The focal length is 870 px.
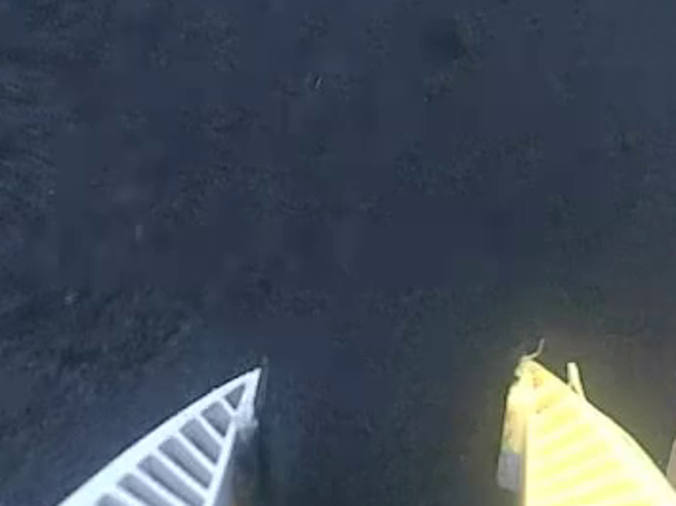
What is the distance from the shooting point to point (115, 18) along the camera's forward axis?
0.208 m

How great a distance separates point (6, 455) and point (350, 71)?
123 millimetres

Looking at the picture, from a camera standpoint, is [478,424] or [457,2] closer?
[478,424]

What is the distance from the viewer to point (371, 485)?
17.7 centimetres

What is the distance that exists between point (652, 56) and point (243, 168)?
5.57 inches

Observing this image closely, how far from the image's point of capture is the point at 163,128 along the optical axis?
0.651 ft

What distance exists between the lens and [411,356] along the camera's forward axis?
0.193m

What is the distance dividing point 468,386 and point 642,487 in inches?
3.57

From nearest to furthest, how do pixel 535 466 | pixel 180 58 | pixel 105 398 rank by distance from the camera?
pixel 535 466 → pixel 105 398 → pixel 180 58

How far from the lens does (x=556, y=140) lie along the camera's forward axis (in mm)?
238

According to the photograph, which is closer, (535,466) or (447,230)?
(535,466)

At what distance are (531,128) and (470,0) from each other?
0.043m

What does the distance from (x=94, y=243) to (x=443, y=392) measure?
8.1 cm

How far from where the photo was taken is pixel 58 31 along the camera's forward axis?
0.201 metres

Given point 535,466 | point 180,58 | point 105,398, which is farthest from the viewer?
point 180,58

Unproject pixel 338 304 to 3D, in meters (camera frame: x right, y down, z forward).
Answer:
(0.000, 0.011, 0.193)

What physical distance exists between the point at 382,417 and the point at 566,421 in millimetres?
67

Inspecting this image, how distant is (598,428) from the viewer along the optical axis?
4.63 inches

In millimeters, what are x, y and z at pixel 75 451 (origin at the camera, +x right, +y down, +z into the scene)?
(-48, 37, 162)

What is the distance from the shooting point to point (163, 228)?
187 millimetres

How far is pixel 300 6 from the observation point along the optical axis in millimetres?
228

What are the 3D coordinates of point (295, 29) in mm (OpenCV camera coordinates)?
(-11, -57, 224)
